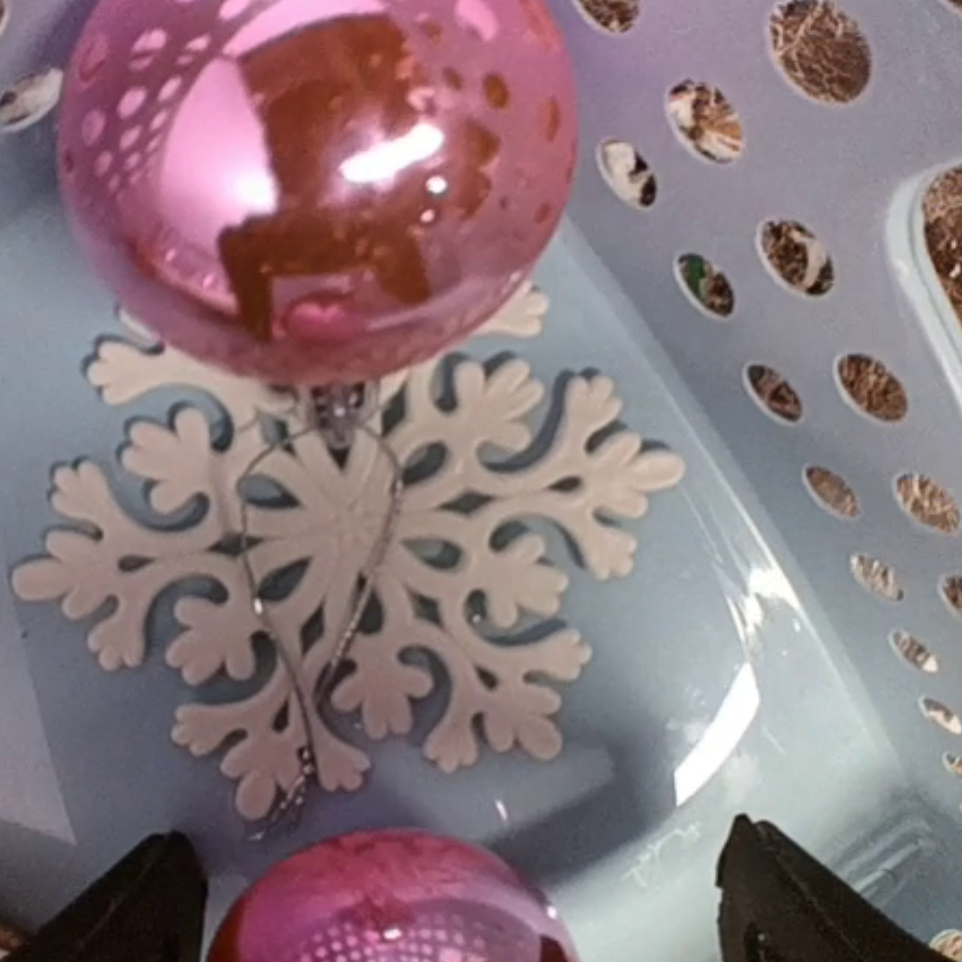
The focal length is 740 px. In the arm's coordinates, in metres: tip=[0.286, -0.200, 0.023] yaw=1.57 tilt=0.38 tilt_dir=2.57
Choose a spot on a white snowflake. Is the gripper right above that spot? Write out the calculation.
White snowflake: at (465, 589)
Where the gripper would land: (461, 875)
Offset right in the picture ≈ 0.003 m
Offset up in the picture ≈ 0.040 m
Picture right, in the arm's axes = (cos(yaw), sin(yaw)) = (cos(1.57), sin(1.57)) = (0.001, 1.000)
Picture up, in the arm's axes = (-sin(yaw), cos(yaw)) = (-1.000, 0.001)
Move = offset right · picture right + offset up · picture up = 0.003 · (0.001, 1.000) + 0.040 · (-1.000, 0.001) = (-0.040, 0.003) m
Goal = tip + move = (0.286, -0.200) + (-0.040, 0.003) = (0.246, -0.197) m
Distance to move = √((-0.040)² + 0.003²) = 0.040 m
Lined up (within 0.02 m)? 0.040 ≥ 0.02, so no
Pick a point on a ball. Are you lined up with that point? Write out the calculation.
Ball: at (316, 154)
Where the gripper would land: (461, 875)
Offset right in the picture ≈ -0.016 m
Offset up in the picture ≈ 0.082 m
Picture right, in the arm's axes = (cos(yaw), sin(yaw)) = (cos(1.57), sin(1.57)) = (0.001, 1.000)
Picture up, in the arm's axes = (-sin(yaw), cos(yaw)) = (-1.000, 0.001)
Move = offset right · picture right + offset up · picture up = -0.016 · (0.001, 1.000) + 0.082 · (-1.000, 0.001) = (-0.082, -0.016) m
Goal = tip + move = (0.286, -0.200) + (-0.082, -0.016) = (0.204, -0.216) m
Distance to move = √((-0.082)² + (-0.016)²) = 0.084 m
Lined up (within 0.02 m)? 0.084 ≥ 0.02, so no
